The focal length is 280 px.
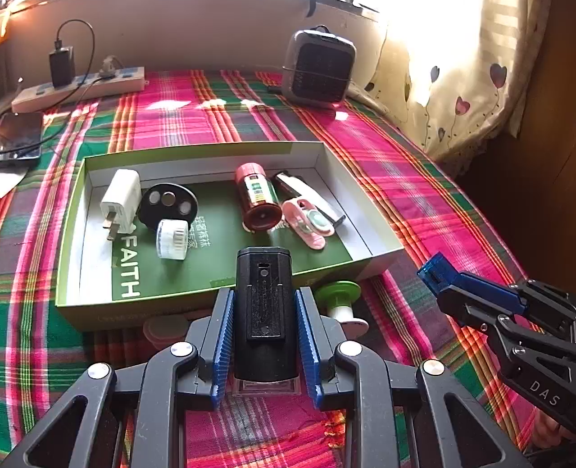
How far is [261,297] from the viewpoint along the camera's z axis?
11.0 centimetres

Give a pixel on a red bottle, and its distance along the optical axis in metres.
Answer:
(258, 197), 0.208 metres

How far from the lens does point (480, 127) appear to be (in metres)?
0.536

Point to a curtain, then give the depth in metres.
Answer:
(465, 75), 0.511 metres

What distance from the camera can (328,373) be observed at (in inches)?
2.92

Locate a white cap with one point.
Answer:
[172,239]

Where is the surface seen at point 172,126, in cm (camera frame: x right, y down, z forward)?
(-14.4, -13.6, 31.0)

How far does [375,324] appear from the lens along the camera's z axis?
197 mm

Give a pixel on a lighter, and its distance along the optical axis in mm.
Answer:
[299, 188], 261 mm

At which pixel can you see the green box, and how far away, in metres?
(74, 233), 0.154 metres

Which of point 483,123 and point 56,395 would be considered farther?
point 483,123

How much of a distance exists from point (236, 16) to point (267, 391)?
63.6 cm

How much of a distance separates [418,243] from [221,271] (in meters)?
0.203

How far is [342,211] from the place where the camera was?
270mm

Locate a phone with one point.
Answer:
(15, 139)

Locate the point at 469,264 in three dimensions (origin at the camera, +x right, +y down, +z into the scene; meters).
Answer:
(0.213, 0.037, 0.273)

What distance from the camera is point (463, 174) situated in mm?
889

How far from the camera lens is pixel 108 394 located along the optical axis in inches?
2.13

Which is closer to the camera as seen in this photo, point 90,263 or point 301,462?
point 301,462

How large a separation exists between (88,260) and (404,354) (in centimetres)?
24.5

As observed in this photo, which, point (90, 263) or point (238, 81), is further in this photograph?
point (238, 81)

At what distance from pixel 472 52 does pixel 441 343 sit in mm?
699

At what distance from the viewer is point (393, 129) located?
1.611 ft
